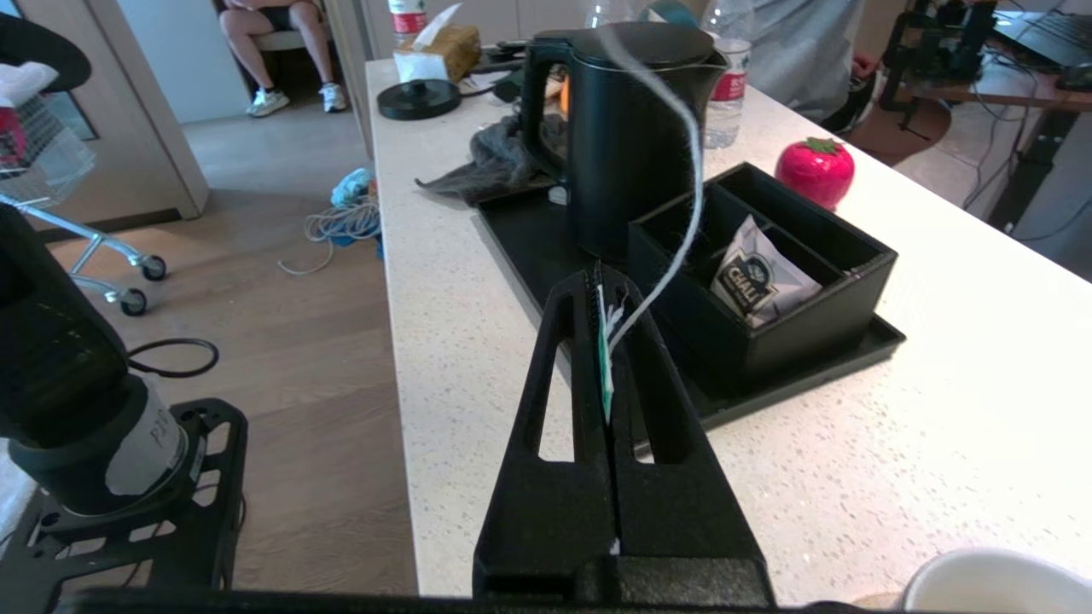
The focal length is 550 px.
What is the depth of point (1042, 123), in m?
1.113
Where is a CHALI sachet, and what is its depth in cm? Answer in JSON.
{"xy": [755, 277], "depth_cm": 39.2}
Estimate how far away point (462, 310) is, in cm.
49.9
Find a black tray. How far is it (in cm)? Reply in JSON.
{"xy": [862, 350], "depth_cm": 41.8}
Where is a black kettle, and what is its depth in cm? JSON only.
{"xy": [631, 128], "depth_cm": 45.2}
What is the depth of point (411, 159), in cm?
74.7
